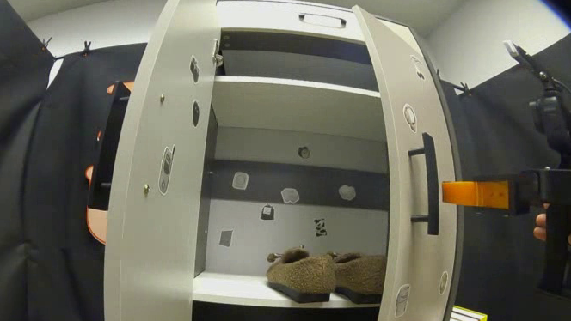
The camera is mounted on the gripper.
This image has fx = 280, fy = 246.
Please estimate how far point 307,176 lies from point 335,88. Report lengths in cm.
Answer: 31
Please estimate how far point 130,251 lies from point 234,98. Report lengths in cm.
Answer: 50
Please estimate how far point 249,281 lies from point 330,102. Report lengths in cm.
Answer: 50
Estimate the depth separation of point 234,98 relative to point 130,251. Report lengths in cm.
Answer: 44
